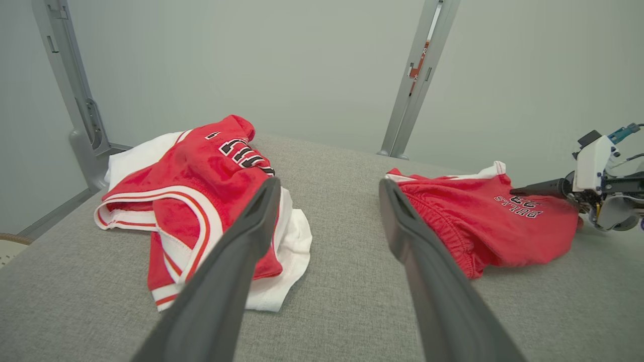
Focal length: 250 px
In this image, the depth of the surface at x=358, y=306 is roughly 20.6 centimetres.
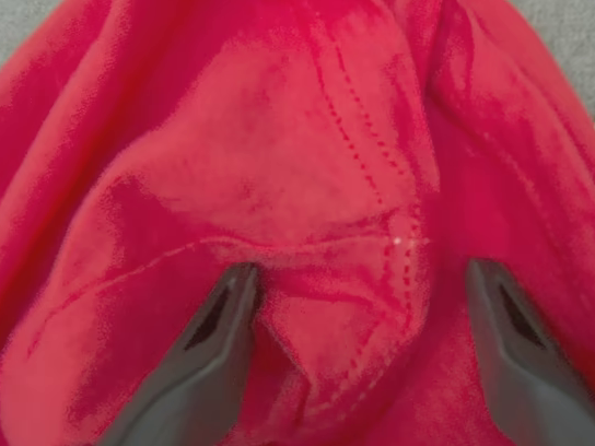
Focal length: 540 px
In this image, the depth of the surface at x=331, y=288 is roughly 9.9 centimetres.
